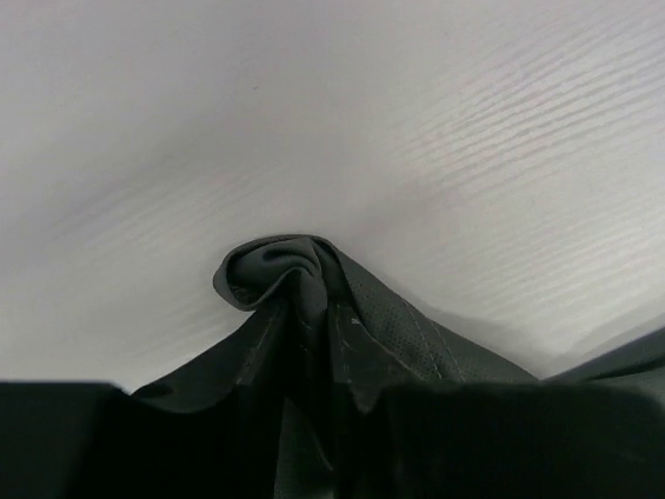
Input: Depth-wise, the spot at 300,318 or the spot at 549,350: which comes first? Answer in JSON.
Output: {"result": "spot at 300,318"}
Input: How far is the spot at 145,272 from me, looking through this camera, in mm? Answer in JSON.
Output: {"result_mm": 145}
Input: What is the depth value of the spot at 260,199, in mm? Answer in JSON.
Output: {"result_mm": 142}
Input: What is the distance between the camera and the spot at 660,160, in mm? Answer in JSON.
Output: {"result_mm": 143}
Input: Looking at this photo, what's the depth of the spot at 562,336, in mm? Answer in JSON.
Output: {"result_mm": 153}
